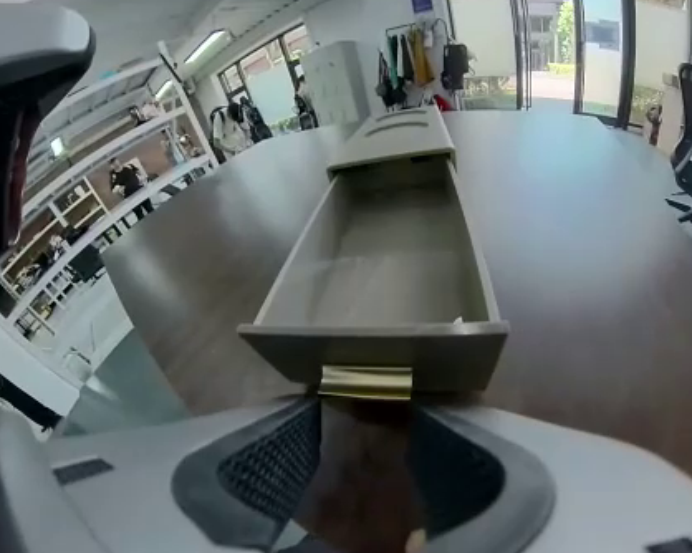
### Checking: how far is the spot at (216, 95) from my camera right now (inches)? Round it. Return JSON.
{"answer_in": 152}

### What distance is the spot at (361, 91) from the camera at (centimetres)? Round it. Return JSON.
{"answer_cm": 283}

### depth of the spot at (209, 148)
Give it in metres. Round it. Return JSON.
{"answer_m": 1.33}

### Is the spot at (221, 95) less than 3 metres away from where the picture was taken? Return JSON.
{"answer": false}

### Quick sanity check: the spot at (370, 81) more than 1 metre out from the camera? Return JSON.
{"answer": true}

